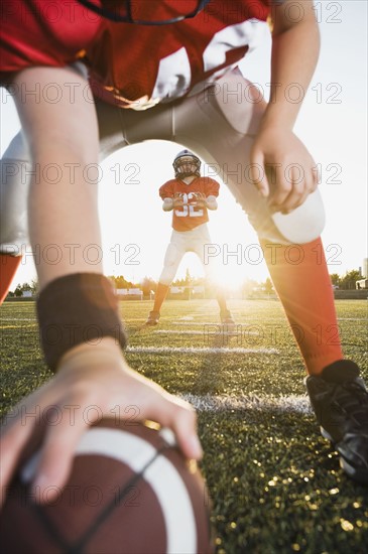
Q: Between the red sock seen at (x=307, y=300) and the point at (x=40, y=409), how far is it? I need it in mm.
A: 832mm
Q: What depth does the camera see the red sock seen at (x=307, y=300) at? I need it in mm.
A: 1472mm
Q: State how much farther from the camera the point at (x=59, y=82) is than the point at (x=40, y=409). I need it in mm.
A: 233mm
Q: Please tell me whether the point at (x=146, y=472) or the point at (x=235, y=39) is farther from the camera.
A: The point at (x=235, y=39)
